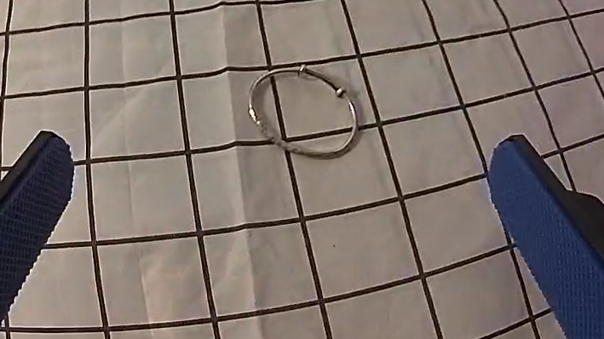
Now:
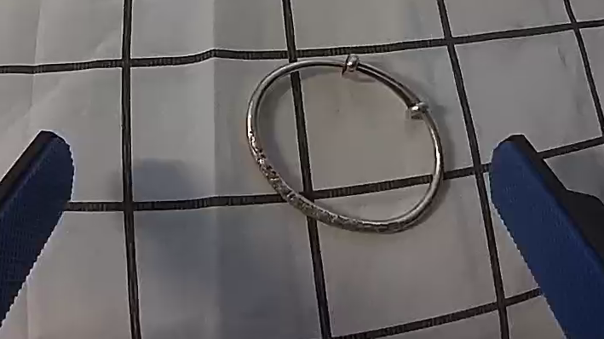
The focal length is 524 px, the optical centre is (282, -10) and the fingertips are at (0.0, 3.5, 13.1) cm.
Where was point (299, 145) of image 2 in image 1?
[277, 114]
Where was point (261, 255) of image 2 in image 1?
[262, 171]
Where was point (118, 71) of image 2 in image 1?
[174, 82]
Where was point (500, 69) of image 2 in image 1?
[392, 69]
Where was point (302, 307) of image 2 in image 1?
[287, 199]
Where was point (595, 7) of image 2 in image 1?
[455, 30]
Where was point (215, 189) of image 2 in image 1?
[234, 138]
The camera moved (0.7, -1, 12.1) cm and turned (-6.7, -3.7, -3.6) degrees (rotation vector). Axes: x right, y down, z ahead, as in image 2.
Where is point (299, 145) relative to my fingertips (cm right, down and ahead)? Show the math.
Same point in image 1: (277, 114)
Lens distortion: small
Without the rotation = (277, 114) rotated by (6.7, 3.7, 3.6) degrees = (305, 51)
Parallax in y = 51 - 145 = -94 px
Pixels from centre = 51 - (-10) = 61 px
Depth = (focal length · move down - pixels from centre · move ahead) / parallax = (524 · (-1) - 61 · 12.1) / (-94) = (-524 - 738.1) / (-94) = -1262.1 / (-94) = 13.4 cm
Right of the camera = (x - centre x) · depth / focal length = (299 - 282) · 13.4 / 524 = 0.4 cm
Down from the camera = (y - centre y) · depth / focal length = (145 - (-10)) · 13.4 / 524 = 4.0 cm
Offset = (right, down, depth) - fingertips = (0.4, 4.0, 13.4) - (0.0, 3.5, 13.1) = (0.4, 0.5, 0.3) cm
Is that point where the fingertips would close? yes
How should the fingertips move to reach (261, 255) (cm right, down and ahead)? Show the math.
Same point in image 1: (262, 171)
Lens distortion: too large to triangulate
Estimated depth ≈ 11.7 cm
Right of the camera ≈ -0.5 cm
Down from the camera ≈ 6.5 cm
Offset = (right, down, depth) - fingertips = (-0.5, 6.5, 11.7) - (0.0, 3.5, 13.1) = (-0.5, 3.0, -1.4) cm
Is that point where the fingertips would close? no
